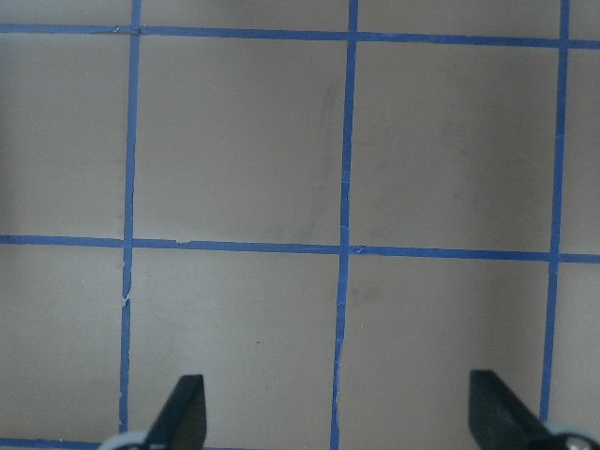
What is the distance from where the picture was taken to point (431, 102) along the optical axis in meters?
0.481

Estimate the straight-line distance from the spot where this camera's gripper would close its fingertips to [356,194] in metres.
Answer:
0.341

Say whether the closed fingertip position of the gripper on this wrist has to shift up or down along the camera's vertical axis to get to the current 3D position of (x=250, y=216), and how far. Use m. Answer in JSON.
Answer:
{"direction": "up", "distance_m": 0.069}

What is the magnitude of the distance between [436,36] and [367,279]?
28.0 centimetres

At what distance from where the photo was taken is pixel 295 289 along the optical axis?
48.9cm

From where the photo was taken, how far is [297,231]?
48.7 cm

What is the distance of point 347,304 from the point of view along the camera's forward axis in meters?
0.489

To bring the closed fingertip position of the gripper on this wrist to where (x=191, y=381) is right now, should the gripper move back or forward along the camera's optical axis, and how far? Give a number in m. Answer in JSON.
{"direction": "back", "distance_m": 0.020}

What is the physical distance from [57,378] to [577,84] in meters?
0.669

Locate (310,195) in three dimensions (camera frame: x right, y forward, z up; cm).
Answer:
(1.1, 48.5, 3.5)

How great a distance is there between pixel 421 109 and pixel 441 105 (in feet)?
0.072

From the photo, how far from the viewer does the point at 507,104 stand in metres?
0.480

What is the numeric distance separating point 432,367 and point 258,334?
200mm

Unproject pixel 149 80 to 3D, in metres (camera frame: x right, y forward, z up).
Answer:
(-0.168, 0.482, 0.162)

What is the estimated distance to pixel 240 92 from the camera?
0.482m

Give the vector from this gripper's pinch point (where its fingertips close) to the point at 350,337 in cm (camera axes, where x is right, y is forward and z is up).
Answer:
(4.3, 33.0, -6.8)

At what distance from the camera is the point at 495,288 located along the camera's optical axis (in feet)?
1.598

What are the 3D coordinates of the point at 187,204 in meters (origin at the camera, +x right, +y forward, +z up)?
(-0.126, 0.487, 0.024)

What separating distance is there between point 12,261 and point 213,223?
0.759 feet

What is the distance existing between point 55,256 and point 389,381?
402 mm

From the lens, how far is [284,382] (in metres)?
0.493

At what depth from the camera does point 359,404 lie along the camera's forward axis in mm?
494
